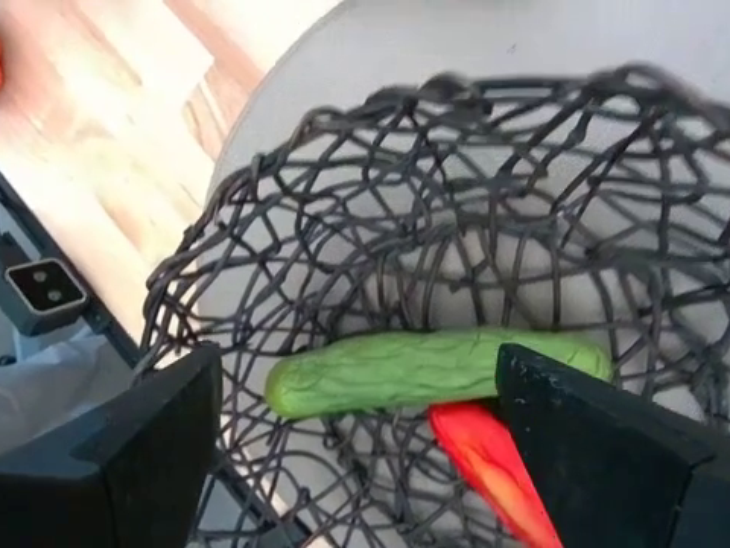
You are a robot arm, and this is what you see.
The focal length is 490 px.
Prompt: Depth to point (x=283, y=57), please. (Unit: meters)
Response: 0.28 m

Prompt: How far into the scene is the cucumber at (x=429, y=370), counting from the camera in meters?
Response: 0.23 m

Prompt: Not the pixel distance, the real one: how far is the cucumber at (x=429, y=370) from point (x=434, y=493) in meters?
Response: 0.11 m

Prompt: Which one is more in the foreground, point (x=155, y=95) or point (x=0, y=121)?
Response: Point (x=155, y=95)

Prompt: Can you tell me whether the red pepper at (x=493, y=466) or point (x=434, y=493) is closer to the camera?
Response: The red pepper at (x=493, y=466)

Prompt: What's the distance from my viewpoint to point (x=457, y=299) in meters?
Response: 0.27 m

